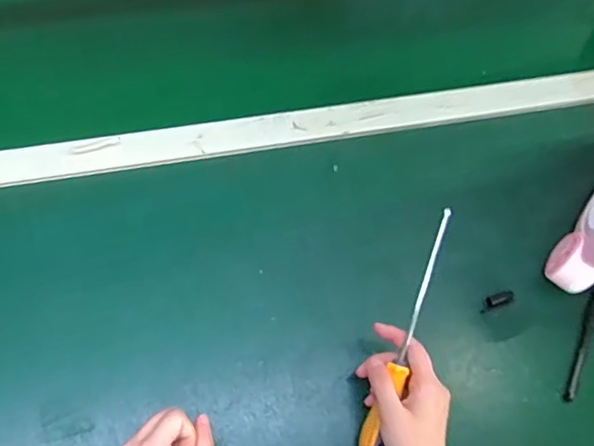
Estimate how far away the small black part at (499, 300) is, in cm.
58.5
